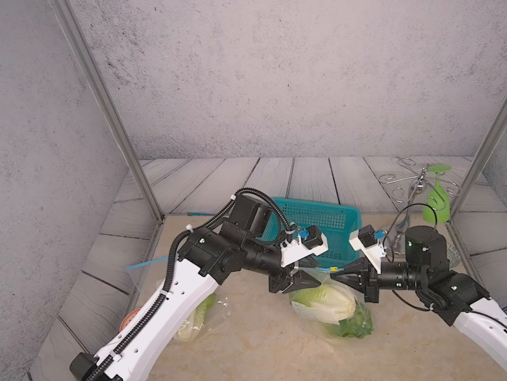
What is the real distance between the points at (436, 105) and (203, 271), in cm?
87.9
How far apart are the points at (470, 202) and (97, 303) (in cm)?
129.5
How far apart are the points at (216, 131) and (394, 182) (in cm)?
58.9
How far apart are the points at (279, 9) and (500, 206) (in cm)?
86.5
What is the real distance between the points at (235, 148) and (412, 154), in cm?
61.3
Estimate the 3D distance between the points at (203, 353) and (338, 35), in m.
0.937
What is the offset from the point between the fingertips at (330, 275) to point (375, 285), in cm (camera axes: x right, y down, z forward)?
7.4, 0.9, -7.9
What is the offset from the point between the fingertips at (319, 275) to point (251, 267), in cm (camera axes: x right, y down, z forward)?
-13.0, -2.6, -8.2
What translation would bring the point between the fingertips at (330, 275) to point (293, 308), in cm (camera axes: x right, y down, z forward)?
-7.8, 10.5, 15.0
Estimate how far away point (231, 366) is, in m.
0.865
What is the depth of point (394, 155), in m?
1.082
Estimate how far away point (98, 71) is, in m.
0.857
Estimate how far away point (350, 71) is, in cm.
87.3
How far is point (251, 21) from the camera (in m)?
0.779
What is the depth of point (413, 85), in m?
0.900
